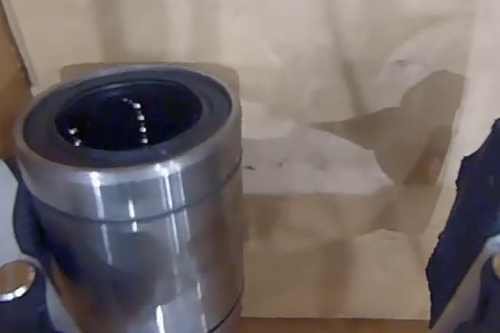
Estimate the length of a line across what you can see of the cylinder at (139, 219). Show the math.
Actual size ≈ 4.3 cm
Opposite edges: (41, 222), (242, 217)
Size in the image = √((242 - 41)² + (222 - 217)²) = 201 px
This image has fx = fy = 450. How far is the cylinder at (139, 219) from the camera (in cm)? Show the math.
Distance = focal length × actual size / size in the image = 450 × 4.3 / 201 = 9.6 cm
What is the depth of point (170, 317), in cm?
10.2
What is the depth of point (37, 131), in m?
0.090
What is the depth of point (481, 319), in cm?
7.1
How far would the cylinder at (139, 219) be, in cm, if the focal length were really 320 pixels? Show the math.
Distance = focal length × actual size / size in the image = 320 × 4.3 / 201 = 6.8 cm
